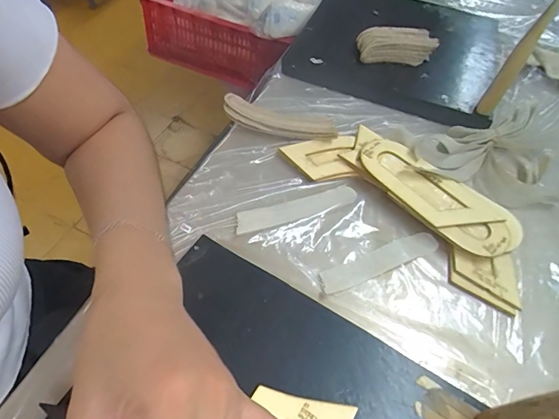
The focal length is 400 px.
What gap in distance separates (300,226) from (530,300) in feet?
0.770

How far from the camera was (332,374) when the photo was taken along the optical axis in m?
0.323

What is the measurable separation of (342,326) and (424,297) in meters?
0.105

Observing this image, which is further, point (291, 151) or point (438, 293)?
point (291, 151)

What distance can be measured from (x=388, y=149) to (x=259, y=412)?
36.8 cm

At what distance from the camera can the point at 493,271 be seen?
418 mm

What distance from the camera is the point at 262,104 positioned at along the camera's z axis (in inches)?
21.56

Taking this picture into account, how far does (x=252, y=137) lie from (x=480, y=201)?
27.2cm

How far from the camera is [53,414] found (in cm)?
26.2

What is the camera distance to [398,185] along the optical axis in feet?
1.515

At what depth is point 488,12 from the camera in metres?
0.769

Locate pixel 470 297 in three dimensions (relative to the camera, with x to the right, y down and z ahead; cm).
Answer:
(18.6, 8.6, 40.7)

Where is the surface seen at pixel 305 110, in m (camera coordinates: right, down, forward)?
(0.034, -0.136, 0.545)

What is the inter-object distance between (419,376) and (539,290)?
18.2cm

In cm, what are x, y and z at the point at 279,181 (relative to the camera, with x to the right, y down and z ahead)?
(-0.1, -3.3, 46.6)

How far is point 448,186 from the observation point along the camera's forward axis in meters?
0.461

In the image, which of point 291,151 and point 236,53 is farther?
point 236,53

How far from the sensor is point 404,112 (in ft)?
1.845

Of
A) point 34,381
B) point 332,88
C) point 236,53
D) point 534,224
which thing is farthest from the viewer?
point 236,53

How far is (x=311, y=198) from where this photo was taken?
45.5 cm

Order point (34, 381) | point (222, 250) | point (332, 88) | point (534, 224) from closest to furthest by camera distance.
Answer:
point (34, 381)
point (222, 250)
point (534, 224)
point (332, 88)

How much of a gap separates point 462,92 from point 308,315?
1.409ft

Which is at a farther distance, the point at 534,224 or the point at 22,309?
the point at 534,224
